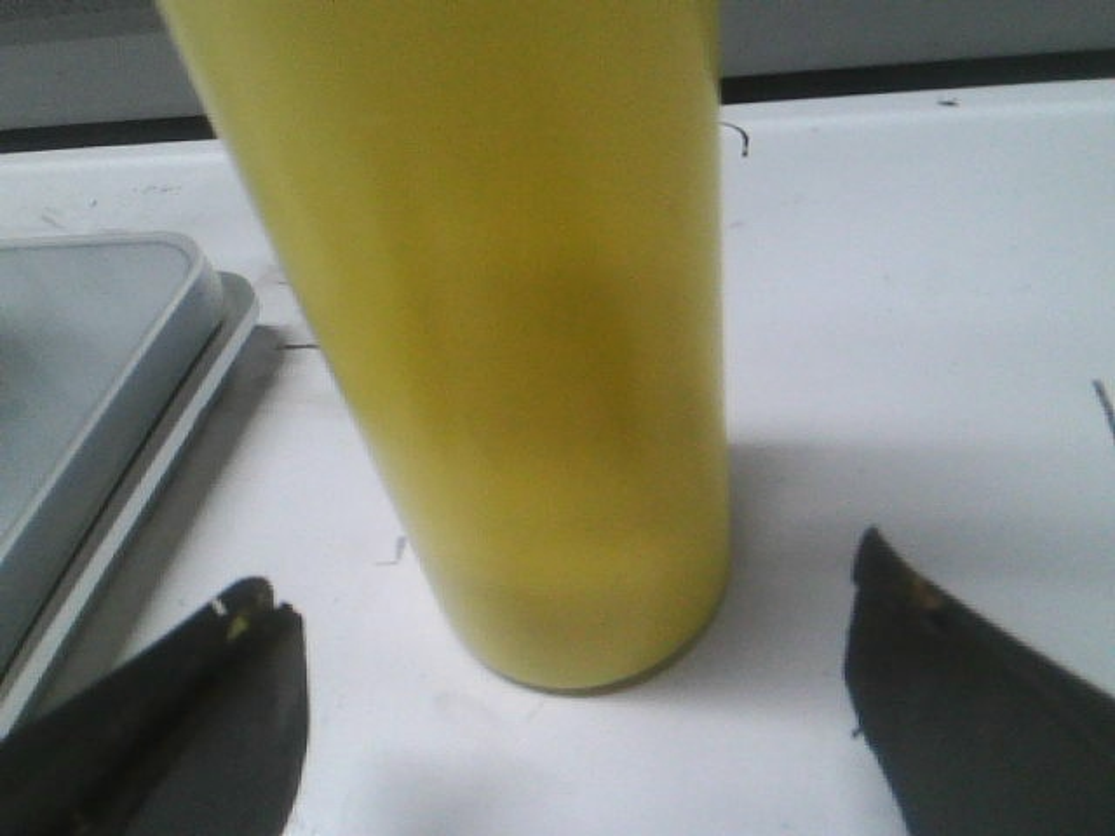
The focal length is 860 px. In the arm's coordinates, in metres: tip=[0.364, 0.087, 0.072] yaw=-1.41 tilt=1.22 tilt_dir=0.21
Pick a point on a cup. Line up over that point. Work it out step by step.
Cup: pixel (481, 175)
Going straight down, the gripper lands at: (619, 798)
Gap right in the image: about 0.001 m
Gap up in the image: about 0.014 m
Image right, in the arm's axes = (cos(yaw), sin(yaw)) = (cos(-1.41), sin(-1.41)) = (0.160, -0.987)
Image up, in the arm's axes = (-sin(yaw), cos(yaw)) = (0.987, 0.160)
Move = gap right * image right + gap up * image up = 0.001 * (0.160, -0.987) + 0.014 * (0.987, 0.160) = (0.014, 0.001) m
Target = tip + move = (0.364, 0.087) + (0.014, 0.001) = (0.378, 0.088) m
Distance to move = sqrt(0.014^2 + 0.001^2) = 0.014 m
Lined up before moving (within 0.02 m)? 0.014 < 0.02, so yes
